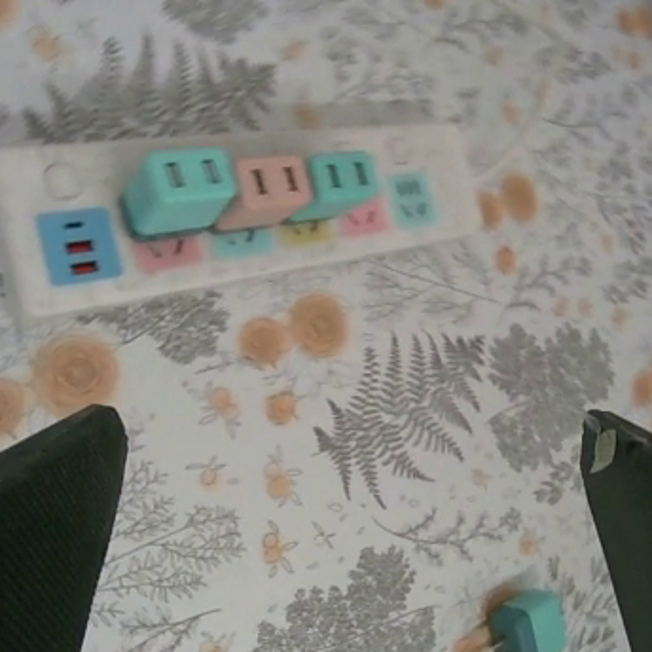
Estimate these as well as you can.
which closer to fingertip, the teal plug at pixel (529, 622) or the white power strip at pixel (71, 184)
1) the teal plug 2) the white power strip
2)
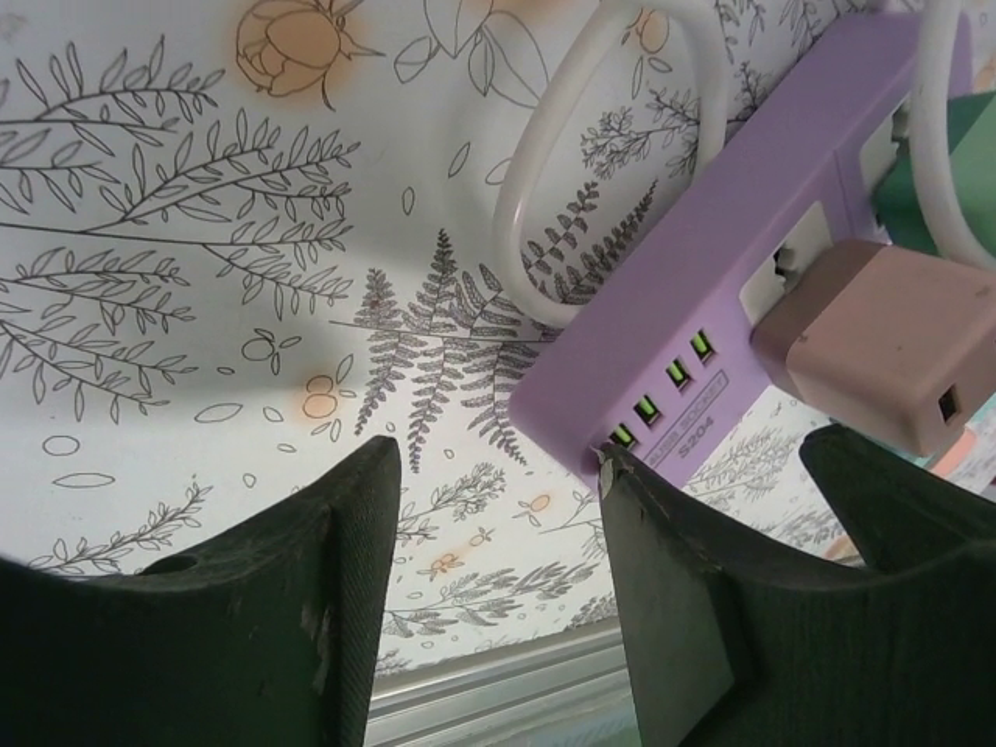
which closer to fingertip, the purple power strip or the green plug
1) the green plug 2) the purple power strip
2)
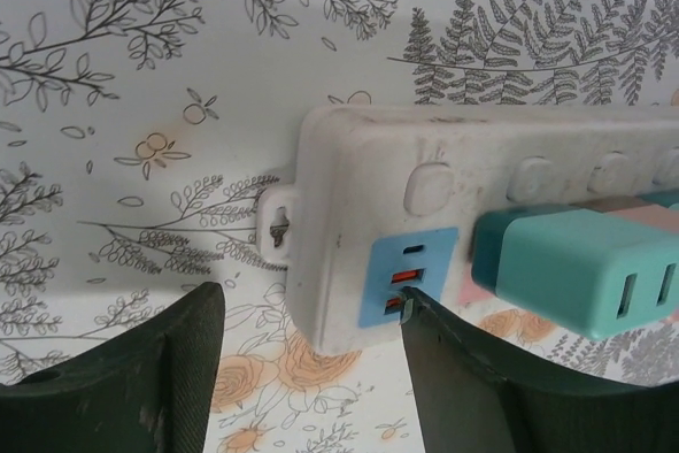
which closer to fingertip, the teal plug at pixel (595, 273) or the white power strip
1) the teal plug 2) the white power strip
2)
